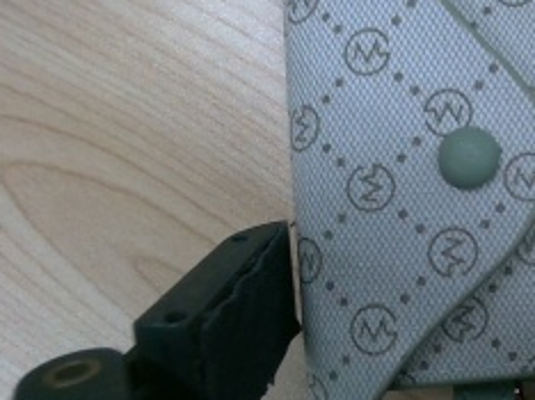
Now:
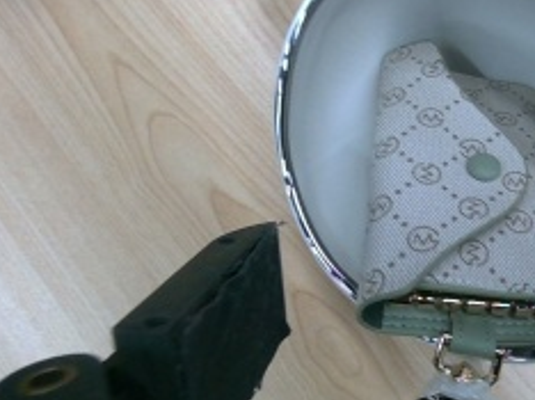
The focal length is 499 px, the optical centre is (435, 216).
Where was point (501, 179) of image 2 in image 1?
moved
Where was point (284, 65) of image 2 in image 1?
out of view
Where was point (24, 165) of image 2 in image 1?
out of view
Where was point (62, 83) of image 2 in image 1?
out of view
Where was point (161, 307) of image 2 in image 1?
on the gripper
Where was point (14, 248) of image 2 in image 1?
out of view
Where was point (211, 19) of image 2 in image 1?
out of view
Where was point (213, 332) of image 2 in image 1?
on the gripper
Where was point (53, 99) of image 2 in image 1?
out of view
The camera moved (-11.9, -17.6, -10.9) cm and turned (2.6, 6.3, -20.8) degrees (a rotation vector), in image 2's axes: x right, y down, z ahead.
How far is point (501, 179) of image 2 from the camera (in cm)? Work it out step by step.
Same point in image 1: it moved, so can't triangulate
Depth by eye ≈ 15.0 cm
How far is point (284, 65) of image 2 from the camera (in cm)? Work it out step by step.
Same point in image 1: out of view, so can't triangulate
Depth by eye ≈ 13.6 cm
